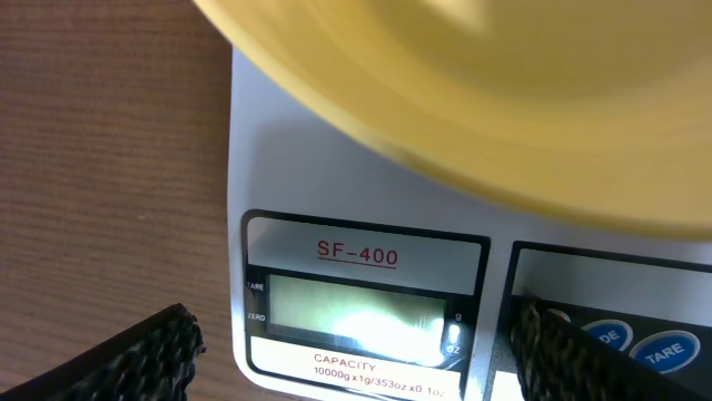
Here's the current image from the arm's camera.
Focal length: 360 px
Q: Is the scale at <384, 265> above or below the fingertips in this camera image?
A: above
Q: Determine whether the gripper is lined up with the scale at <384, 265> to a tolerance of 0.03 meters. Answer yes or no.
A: yes
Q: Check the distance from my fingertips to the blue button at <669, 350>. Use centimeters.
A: 8 centimeters
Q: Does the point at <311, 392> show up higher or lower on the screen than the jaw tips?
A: lower
